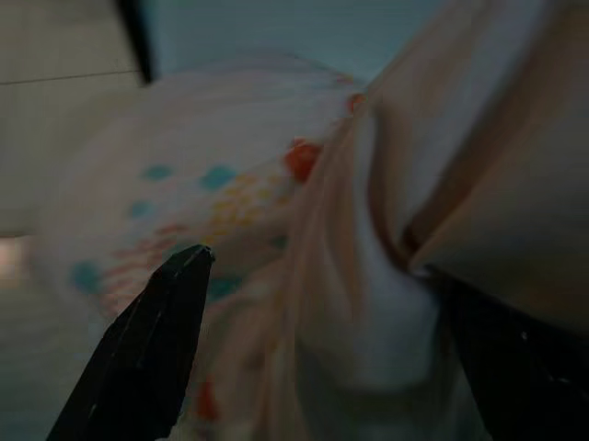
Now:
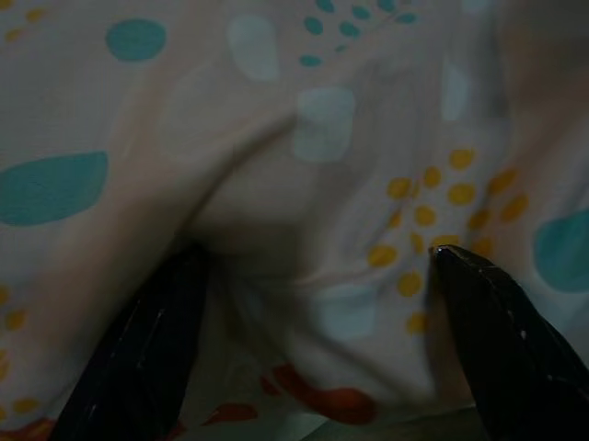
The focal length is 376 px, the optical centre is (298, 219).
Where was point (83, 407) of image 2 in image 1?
on the gripper
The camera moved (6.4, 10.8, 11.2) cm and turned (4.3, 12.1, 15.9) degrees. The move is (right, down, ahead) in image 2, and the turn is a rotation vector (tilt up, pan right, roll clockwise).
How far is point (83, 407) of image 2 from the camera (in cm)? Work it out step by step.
Same point in image 1: it moves with the camera, so can't triangulate
Depth by eye ≈ 6.4 cm
